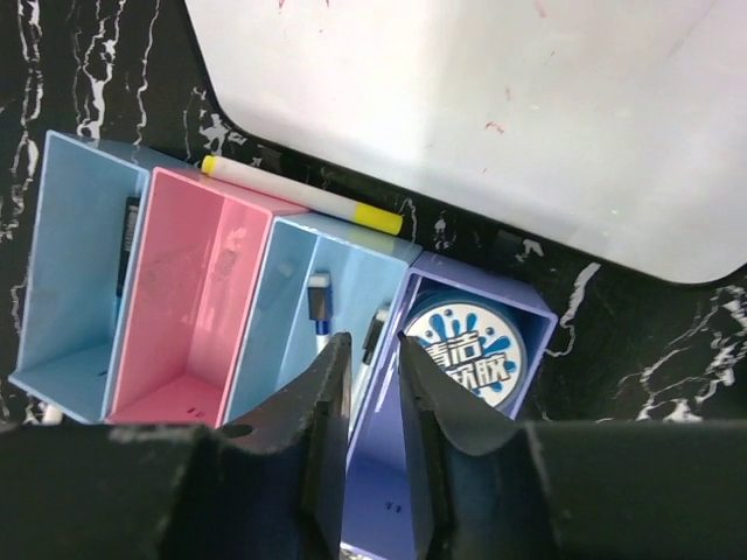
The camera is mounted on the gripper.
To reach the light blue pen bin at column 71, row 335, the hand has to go left.
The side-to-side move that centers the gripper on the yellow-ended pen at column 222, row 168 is 8.8 cm to the left.
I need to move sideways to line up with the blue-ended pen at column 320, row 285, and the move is 3.5 cm to the left.
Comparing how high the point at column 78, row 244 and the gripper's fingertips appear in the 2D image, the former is higher.
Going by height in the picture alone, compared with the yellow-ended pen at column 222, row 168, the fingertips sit lower.
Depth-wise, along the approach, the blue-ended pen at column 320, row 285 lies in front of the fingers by 11.1 cm.
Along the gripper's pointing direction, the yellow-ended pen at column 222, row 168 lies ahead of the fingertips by 14.2 cm.
